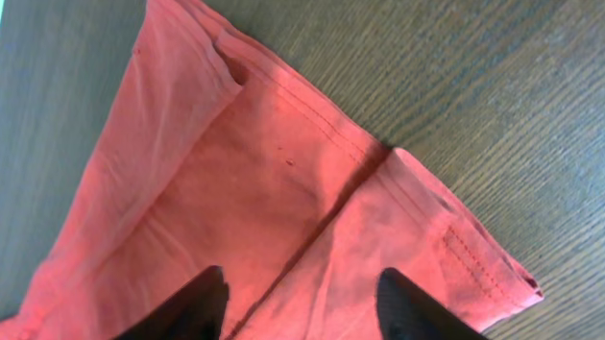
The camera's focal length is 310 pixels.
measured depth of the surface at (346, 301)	189 millimeters.
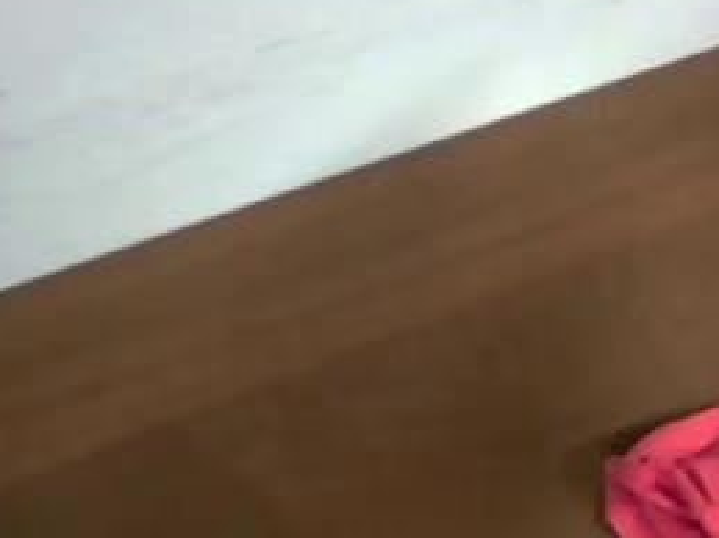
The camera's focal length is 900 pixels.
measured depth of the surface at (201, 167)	660 millimeters.
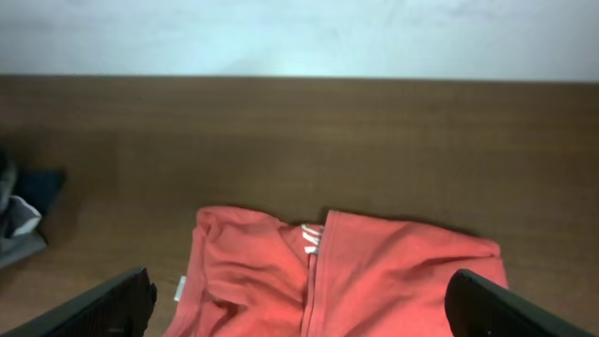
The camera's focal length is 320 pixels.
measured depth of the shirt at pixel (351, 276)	397 millimeters.
